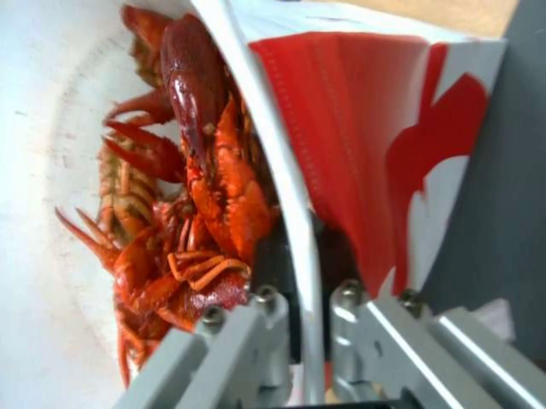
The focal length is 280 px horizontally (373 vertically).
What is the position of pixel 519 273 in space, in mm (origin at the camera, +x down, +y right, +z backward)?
(53, 261, -288)

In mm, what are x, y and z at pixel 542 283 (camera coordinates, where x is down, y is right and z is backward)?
(58, 274, -277)

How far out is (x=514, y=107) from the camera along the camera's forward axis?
0.892ft

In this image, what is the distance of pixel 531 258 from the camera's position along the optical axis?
28.1 cm

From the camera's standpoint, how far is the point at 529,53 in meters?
0.26

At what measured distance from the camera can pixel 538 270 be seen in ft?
0.91

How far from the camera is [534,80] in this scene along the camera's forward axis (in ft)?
0.85

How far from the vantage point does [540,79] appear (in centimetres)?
25.6

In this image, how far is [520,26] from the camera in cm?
26.0

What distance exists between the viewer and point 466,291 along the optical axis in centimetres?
32.6

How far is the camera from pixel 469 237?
0.31 m
